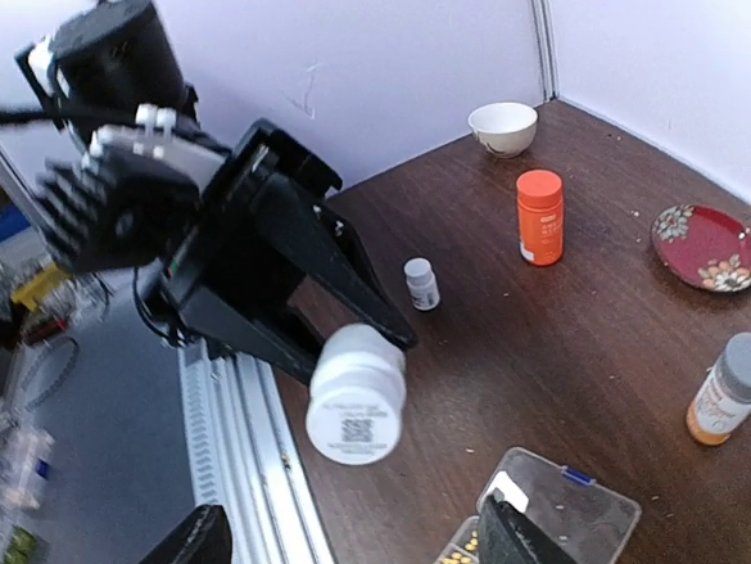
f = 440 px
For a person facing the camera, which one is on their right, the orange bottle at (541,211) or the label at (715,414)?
the orange bottle
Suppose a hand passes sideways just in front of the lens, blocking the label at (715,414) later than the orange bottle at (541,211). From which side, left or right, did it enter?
left
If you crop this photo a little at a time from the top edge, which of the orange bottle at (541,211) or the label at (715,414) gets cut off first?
the orange bottle
